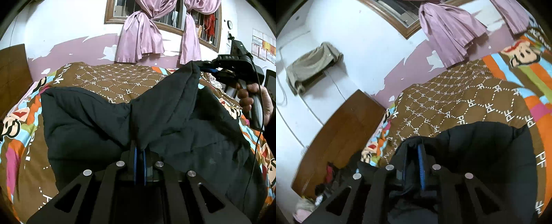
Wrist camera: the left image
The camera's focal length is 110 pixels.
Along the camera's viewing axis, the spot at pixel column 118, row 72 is 72.9 cm out.
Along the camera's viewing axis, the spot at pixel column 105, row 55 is 85.6 cm out.
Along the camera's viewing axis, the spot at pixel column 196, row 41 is 91.6 cm out.
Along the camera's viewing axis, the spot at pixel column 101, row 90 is 38.5 cm out.
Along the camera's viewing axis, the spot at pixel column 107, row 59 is 89.5 cm out.
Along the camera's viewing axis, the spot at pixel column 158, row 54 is 101.2 cm out.
